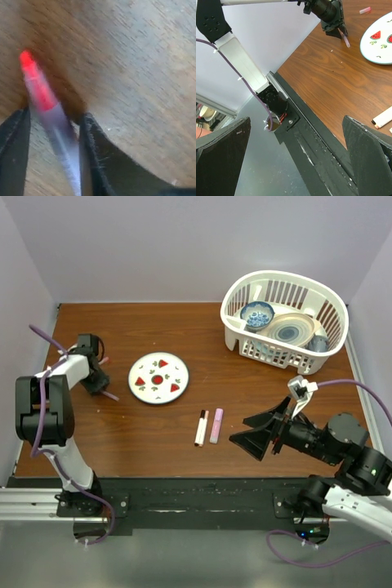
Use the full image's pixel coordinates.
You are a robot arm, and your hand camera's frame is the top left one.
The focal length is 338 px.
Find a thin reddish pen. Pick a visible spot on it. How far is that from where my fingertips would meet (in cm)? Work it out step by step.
Where the fingertips would meet: pixel (53, 119), depth ≈ 14.8 cm
Thin reddish pen: pixel (38, 89), depth ≈ 14.0 cm
Forward = object depth − fingertip depth = 14.0 − 14.8 = -0.8 cm
Right of the fingertips ≈ -0.6 cm
Down from the fingertips ≈ -1.4 cm
Total distance = √(forward² + right² + down²) = √((-0.8)² + (-0.6)² + (-1.4)²) = 1.7 cm
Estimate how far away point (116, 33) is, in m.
0.14
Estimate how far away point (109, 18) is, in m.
0.13
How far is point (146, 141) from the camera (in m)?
0.16
